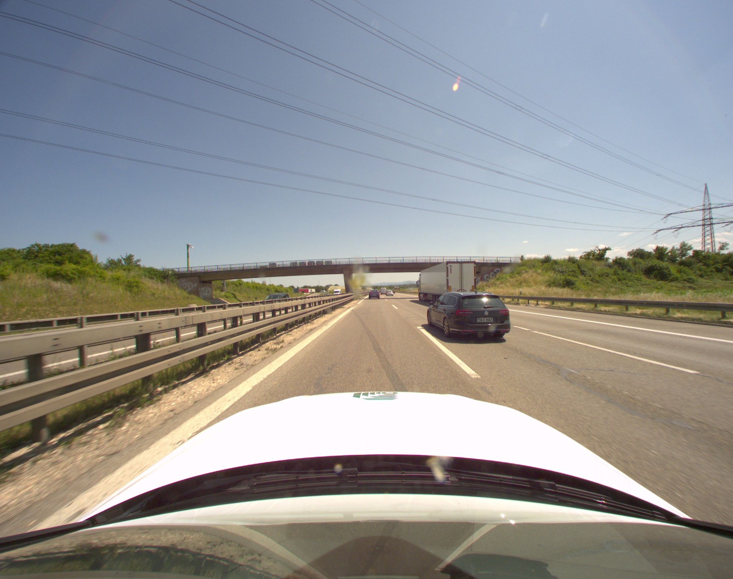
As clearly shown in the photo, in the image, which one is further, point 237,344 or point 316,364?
point 237,344

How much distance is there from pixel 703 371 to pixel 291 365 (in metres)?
7.62

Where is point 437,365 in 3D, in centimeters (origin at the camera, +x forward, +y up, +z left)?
(561, -157, -134)

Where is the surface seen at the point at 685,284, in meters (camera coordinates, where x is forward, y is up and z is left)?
(41.43, 0.50, -47.36)

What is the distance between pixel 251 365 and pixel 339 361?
1.87 m

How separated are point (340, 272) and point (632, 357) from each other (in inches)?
1798

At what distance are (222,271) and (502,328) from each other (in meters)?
52.1

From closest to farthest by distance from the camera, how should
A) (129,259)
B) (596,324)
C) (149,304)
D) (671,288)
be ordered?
(596,324)
(149,304)
(671,288)
(129,259)

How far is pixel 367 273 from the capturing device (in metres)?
52.2

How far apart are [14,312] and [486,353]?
116 feet

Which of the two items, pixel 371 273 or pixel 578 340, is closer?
pixel 578 340

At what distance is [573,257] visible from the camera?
45891 mm

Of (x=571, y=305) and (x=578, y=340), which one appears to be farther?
(x=571, y=305)

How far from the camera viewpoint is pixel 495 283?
143 feet

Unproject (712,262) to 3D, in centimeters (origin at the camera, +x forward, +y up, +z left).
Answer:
(5064, 466, -6301)

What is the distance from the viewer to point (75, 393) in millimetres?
2849

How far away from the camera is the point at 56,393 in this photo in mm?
2644

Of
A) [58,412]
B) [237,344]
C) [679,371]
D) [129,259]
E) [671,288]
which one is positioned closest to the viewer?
[58,412]

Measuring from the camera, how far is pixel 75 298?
28.2 metres

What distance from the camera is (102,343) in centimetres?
329

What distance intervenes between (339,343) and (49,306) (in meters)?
33.3

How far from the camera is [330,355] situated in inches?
261

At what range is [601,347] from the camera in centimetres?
692
